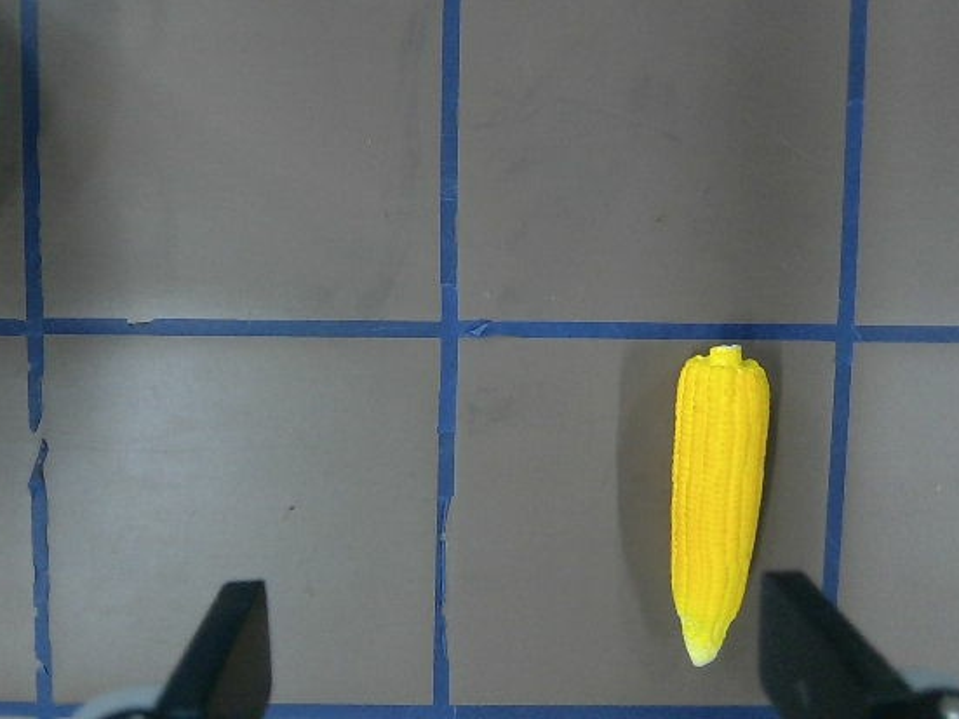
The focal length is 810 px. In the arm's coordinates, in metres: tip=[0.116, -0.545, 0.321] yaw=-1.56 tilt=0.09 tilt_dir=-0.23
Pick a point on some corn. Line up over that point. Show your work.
Corn: pixel (721, 409)
Spot straight below the gripper: (463, 393)
Gap right in the image ≈ 0.139 m
Gap up in the image ≈ -0.007 m
Image right, in the arm's axes = (cos(yaw), sin(yaw)) = (cos(-1.56), sin(-1.56)) = (0.011, -1.000)
Image up, in the arm's axes = (-sin(yaw), cos(yaw)) = (1.000, 0.011)
Move = gap right * image right + gap up * image up = 0.139 * (0.011, -1.000) + (-0.007) * (1.000, 0.011) = (-0.005, -0.139) m
New position = tip + move = (0.116, -0.545) + (-0.005, -0.139) = (0.111, -0.684) m
Length of the move = sqrt((-0.005)^2 + (-0.139)^2) = 0.139 m
Lined up already (within 0.02 m)? 0.139 >= 0.02, so no
